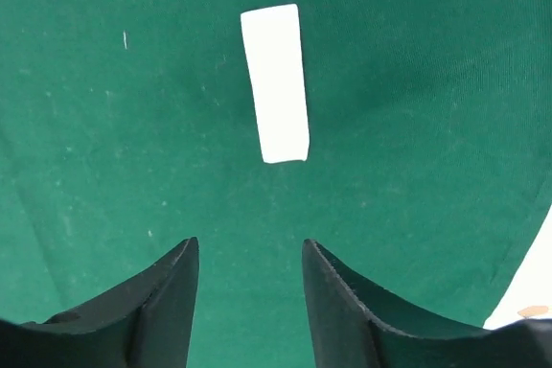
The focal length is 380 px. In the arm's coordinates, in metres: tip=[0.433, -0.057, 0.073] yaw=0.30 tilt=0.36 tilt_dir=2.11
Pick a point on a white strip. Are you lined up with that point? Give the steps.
White strip: pixel (271, 32)
Going straight down, the gripper lands at: (260, 178)
Gap right in the picture ≈ 0.004 m
Gap up in the picture ≈ 0.073 m
Picture right, in the arm's axes = (cos(yaw), sin(yaw)) = (cos(0.30), sin(0.30)) = (0.955, 0.296)
Picture up, in the arm's axes = (-sin(yaw), cos(yaw)) = (-0.296, 0.955)
Move = gap right × picture right + gap up × picture up = 0.004 × (0.955, 0.296) + 0.073 × (-0.296, 0.955) = (-0.018, 0.071) m
Goal = tip + move = (0.433, -0.057) + (-0.018, 0.071) = (0.415, 0.014) m
Distance to move = √((-0.018)² + 0.071²) = 0.073 m
Lined up (within 0.02 m)? 0.073 ≥ 0.02, so no
